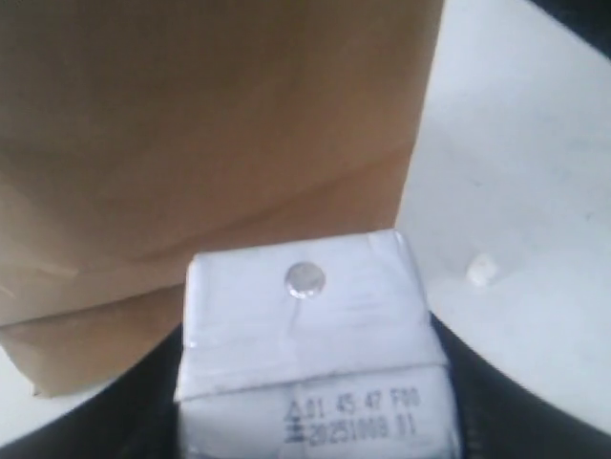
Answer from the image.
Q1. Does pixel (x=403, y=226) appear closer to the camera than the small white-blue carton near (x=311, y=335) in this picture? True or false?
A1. False

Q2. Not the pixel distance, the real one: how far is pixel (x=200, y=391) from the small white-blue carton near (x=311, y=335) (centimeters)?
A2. About 2.0 centimetres

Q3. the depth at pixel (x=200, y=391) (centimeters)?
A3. About 7.6 centimetres

